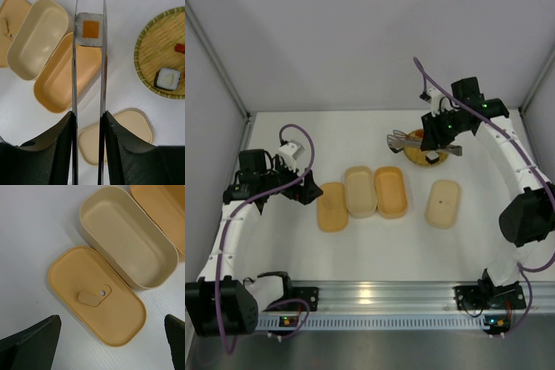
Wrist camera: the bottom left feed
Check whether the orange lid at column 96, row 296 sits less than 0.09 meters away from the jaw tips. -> No.
